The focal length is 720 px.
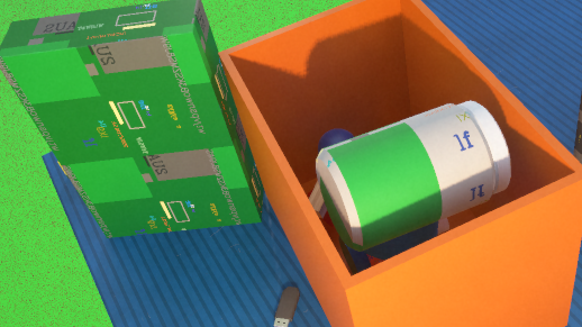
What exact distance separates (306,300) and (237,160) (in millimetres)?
162

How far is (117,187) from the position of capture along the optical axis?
2.595 feet

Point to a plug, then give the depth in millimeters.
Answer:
(287,307), 743 millimeters

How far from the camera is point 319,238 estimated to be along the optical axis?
0.528 metres

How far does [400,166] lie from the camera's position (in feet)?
1.795

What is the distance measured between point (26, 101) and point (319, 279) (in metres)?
0.325

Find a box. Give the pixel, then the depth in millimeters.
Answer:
[137, 115], 709 millimeters

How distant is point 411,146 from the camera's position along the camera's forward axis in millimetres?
554

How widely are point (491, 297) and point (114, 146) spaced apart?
39.8 centimetres

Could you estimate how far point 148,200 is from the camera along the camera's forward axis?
2.648ft

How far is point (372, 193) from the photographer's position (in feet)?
1.776

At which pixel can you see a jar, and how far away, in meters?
[412, 173], 0.547 meters

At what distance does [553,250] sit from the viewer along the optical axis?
1.872 ft

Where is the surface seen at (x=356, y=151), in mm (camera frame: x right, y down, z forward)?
(51, -10, 557)

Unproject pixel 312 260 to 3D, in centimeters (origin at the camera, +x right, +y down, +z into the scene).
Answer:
(1.9, 8.4, 63.1)

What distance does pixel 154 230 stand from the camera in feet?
2.784
